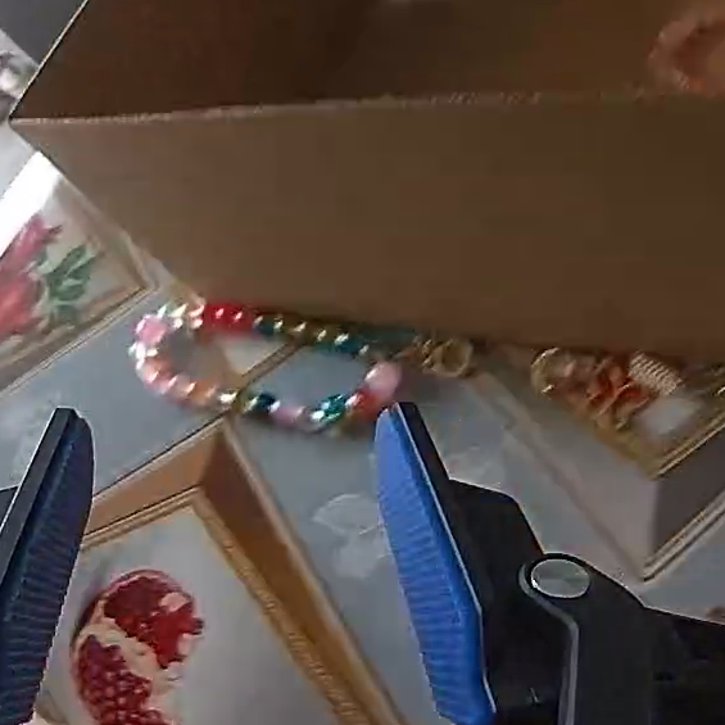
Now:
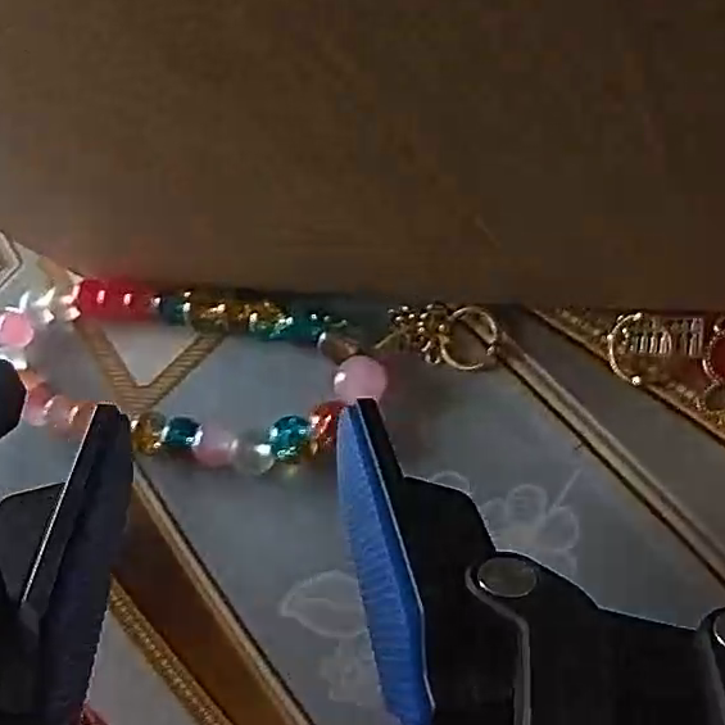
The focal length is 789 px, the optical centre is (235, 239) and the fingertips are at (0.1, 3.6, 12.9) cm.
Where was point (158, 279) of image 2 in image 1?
[262, 304]
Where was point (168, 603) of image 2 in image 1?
[239, 515]
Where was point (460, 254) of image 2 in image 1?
[464, 308]
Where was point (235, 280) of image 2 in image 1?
[313, 311]
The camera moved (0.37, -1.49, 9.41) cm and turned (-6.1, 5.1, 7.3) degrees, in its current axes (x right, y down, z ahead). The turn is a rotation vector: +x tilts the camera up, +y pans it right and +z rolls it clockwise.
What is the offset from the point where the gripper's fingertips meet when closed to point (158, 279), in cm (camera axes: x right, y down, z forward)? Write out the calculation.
Same point in image 1: (262, 304)
Lens distortion: small
With the camera's turn undone = (262, 304) rotated by (6.1, -5.1, -7.3) degrees = (195, 221)
Disparity in y = 221 − 279 = -58 px
Pixels from centre = 221 − 239 = -18 px
Depth = (focal length × move down − pixels from centre × move ahead) / disparity = (789 × (-1.49) − (-18) × 9.41) / (-58) = (-1175.61 − (-169.38)) / (-58) = -1006.23 / (-58) = 17.3 cm
Right of the camera = (x − centre x) × depth / focal length = (158 − 235) × 17.3 / 789 = -1.7 cm
Down from the camera = (y − centre y) × depth / focal length = (279 − 239) × 17.3 / 789 = 0.9 cm
Offset = (right, down, depth) − fingertips = (-1.7, 0.9, 17.3) − (0.1, 3.6, 12.9) = (-1.8, -2.7, 4.4) cm
Would the fingertips close on that exact spot? no
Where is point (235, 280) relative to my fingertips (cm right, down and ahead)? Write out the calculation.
Same point in image 1: (313, 311)
Lens distortion: small
With the camera's turn undone = (313, 311) rotated by (6.1, -5.1, -7.3) degrees = (246, 221)
Disparity in y = 221 − 280 = -59 px
Pixels from centre = 221 − 239 = -18 px
Depth = (focal length × move down − pixels from centre × move ahead) / disparity = (789 × (-1.49) − (-18) × 9.41) / (-59) = (-1175.61 − (-169.38)) / (-59) = -1006.23 / (-59) = 17.1 cm
Right of the camera = (x − centre x) × depth / focal length = (235 − 235) × 17.1 / 789 = 0.0 cm
Down from the camera = (y − centre y) × depth / focal length = (280 − 239) × 17.1 / 789 = 0.9 cm
Offset = (right, down, depth) − fingertips = (0.0, 0.9, 17.1) − (0.1, 3.6, 12.9) = (-0.1, -2.7, 4.2) cm
Would the fingertips close on that exact spot? no
